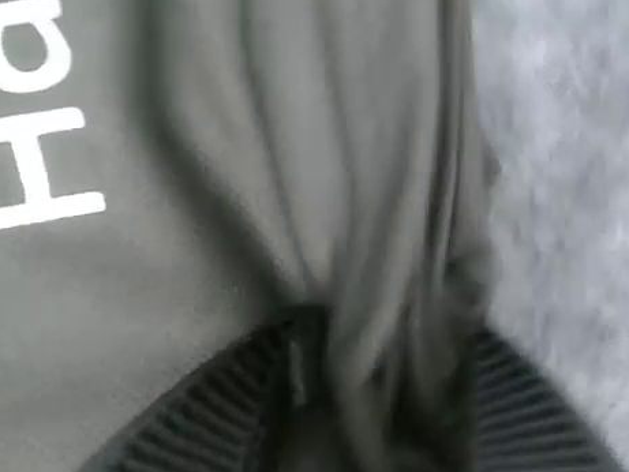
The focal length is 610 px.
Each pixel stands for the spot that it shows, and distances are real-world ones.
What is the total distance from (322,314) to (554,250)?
0.06 metres

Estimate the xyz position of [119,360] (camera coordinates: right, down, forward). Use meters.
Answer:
(-0.041, 0.026, 0.135)

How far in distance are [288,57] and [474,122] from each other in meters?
0.04

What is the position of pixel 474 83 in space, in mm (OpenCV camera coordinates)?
(34, -33, 129)

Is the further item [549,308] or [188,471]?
[549,308]

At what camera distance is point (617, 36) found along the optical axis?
13.3 centimetres

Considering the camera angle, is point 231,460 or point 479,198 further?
point 479,198

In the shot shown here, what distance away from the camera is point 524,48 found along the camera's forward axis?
0.13 m

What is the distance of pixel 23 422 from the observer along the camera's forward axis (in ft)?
0.44

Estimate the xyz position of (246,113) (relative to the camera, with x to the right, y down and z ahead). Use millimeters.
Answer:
(-14, -25, 128)

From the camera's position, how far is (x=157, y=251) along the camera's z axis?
0.13 metres

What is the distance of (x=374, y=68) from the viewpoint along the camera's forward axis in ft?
0.42

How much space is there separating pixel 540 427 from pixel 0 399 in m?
0.11

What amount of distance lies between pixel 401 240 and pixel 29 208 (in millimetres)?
76

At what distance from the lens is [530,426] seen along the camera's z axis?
0.10 meters

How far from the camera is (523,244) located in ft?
0.45

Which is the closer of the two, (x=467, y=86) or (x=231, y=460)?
(x=231, y=460)

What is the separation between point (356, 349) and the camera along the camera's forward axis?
5.08 inches

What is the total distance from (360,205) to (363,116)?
19 millimetres

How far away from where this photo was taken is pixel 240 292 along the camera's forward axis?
0.14 metres
